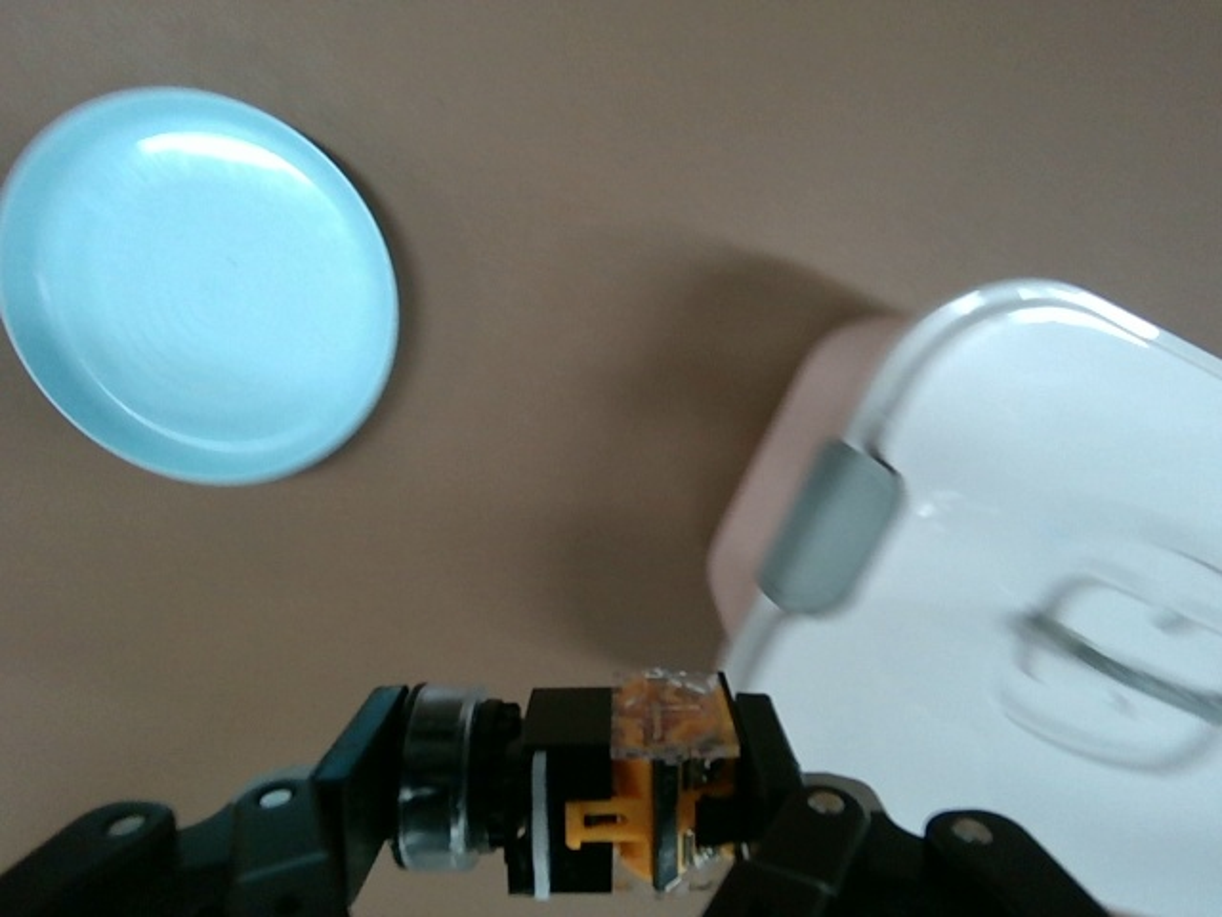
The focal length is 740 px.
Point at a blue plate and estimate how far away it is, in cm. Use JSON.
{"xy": [201, 304], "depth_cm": 37.0}
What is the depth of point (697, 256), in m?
0.393
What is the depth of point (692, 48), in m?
0.364
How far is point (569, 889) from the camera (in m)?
0.126
